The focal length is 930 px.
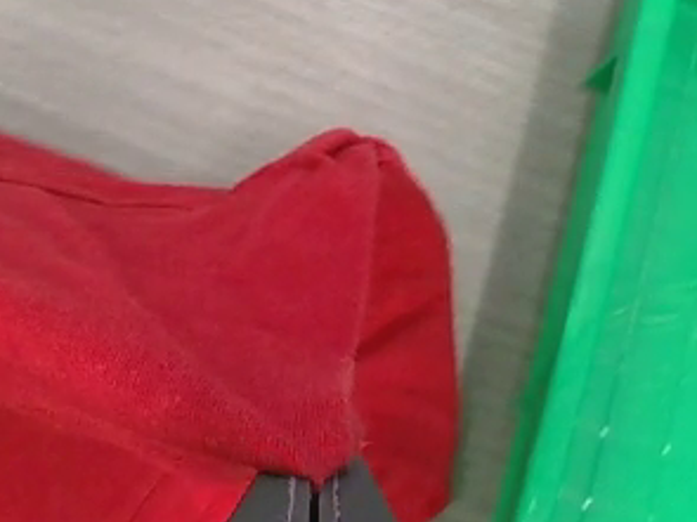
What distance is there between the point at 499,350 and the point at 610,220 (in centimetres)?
7.4

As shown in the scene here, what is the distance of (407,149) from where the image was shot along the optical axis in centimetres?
35.3

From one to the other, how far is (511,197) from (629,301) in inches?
2.34

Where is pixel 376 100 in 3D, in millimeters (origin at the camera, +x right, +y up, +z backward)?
(10, 59, -354)

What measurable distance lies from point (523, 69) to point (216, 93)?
4.65 inches

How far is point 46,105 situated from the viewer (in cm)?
33.3

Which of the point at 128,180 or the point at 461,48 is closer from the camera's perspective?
the point at 128,180

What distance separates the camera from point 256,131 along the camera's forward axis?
13.55 inches

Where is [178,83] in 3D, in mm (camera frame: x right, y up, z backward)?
(-62, 63, -342)

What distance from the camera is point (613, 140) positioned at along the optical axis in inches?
11.73

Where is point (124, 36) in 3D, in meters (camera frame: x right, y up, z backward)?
(-0.081, 0.080, -0.342)

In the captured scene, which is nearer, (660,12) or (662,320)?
(660,12)

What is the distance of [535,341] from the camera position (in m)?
0.348

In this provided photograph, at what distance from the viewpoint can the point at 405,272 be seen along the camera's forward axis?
31.7 centimetres

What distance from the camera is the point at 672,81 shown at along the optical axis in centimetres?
37.1

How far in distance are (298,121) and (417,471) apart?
0.134 m

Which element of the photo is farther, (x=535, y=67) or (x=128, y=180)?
(x=535, y=67)

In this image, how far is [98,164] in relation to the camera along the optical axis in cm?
33.2

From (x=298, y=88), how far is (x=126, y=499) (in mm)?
161

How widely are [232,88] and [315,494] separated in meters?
0.248

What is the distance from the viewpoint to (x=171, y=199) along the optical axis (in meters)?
0.316
